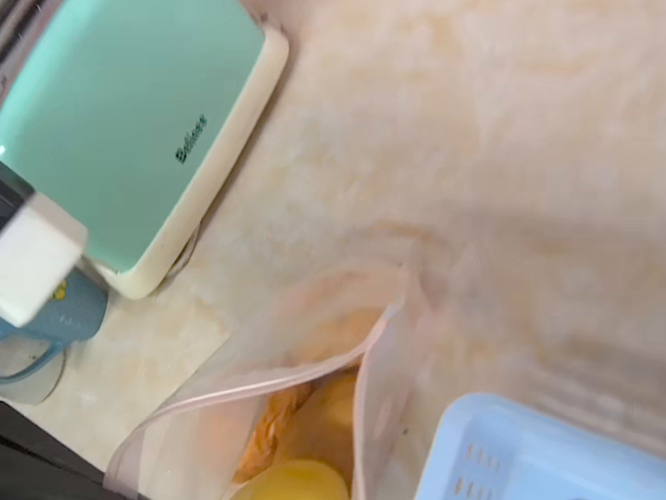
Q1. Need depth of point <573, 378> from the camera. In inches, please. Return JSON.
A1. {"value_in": 11.6}

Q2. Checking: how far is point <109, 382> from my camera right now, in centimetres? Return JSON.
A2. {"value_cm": 46.5}

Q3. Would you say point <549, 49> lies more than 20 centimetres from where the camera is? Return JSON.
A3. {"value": true}

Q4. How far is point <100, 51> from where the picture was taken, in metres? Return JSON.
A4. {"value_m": 0.377}

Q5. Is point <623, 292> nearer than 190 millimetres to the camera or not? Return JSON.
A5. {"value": false}

